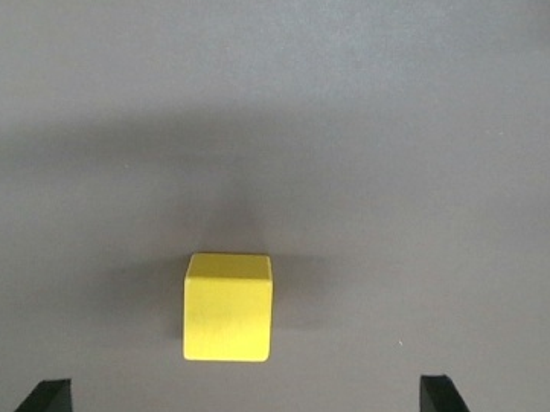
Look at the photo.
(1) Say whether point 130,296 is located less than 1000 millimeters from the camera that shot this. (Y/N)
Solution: Y
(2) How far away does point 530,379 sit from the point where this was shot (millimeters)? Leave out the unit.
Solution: 404
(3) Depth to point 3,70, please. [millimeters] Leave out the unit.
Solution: 349
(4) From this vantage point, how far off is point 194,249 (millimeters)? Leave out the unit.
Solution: 378
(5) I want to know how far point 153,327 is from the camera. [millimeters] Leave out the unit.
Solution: 388
